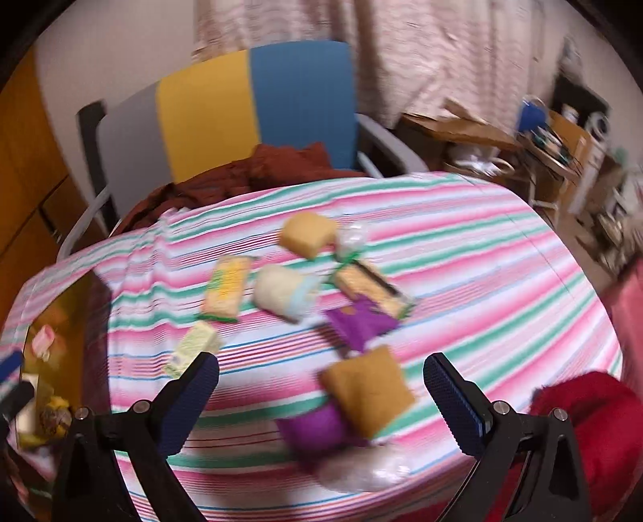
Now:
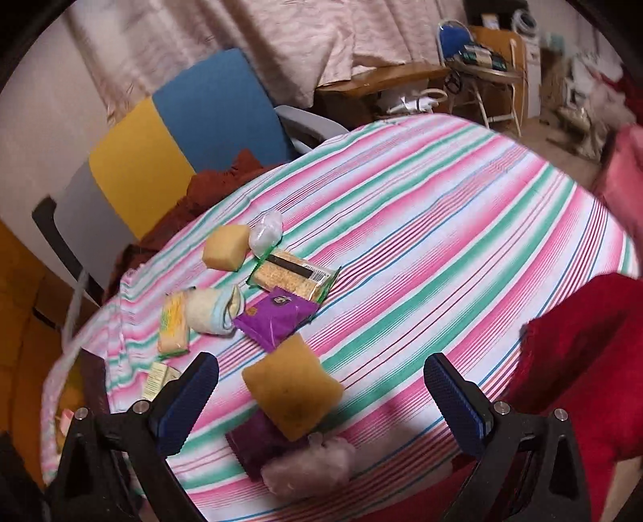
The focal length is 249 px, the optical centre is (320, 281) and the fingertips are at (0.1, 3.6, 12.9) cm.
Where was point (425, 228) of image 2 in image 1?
[485, 288]
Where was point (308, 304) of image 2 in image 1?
[391, 319]
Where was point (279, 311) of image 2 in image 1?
[372, 319]
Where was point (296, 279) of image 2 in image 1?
[381, 293]
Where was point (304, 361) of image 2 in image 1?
[391, 370]
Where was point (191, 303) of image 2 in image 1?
[271, 276]
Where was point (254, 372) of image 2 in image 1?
[345, 368]
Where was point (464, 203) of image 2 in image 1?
[516, 279]
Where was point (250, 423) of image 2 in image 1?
[311, 414]
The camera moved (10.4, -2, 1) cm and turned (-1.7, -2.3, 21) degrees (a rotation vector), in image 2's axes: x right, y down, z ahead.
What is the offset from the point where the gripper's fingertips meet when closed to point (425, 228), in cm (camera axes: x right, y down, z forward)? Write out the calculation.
In image 1: (485, 288)
Lens distortion: too large to triangulate
Depth ≈ 26.3 cm
Right of the camera ≈ 12.1 cm
Down from the camera ≈ -6.1 cm
Offset = (right, down, depth) - fingertips = (12.1, -6.1, 26.3) - (0.1, 3.6, 12.9) = (12.0, -9.7, 13.4) cm
Between the fingers? no
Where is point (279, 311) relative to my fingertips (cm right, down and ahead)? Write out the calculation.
In image 1: (372, 319)
Lens distortion: small
Corrected for the turn = (372, 319) rotated by (1.7, 2.3, -21) degrees = (391, 289)
Parallax in x = 391 - 279 = 112 px
Pixels from centre = 391 - 320 = 71 px
Depth = (focal length * move right - pixels from centre * move ahead) / parallax = (249 * 10.4 - 71 * 1) / 112 = (2589.6 - 71) / 112 = 2518.6 / 112 = 22.5 cm
Right of the camera = (x - centre x) * depth / focal length = (279 - 320) * 22.5 / 249 = -3.7 cm
Down from the camera = (y - centre y) * depth / focal length = (311 - 281) * 22.5 / 249 = 2.7 cm
Offset = (right, down, depth) - fingertips = (-3.7, 2.7, 22.5) - (0.1, 3.6, 12.9) = (-3.8, -0.9, 9.6) cm
Between the fingers? no
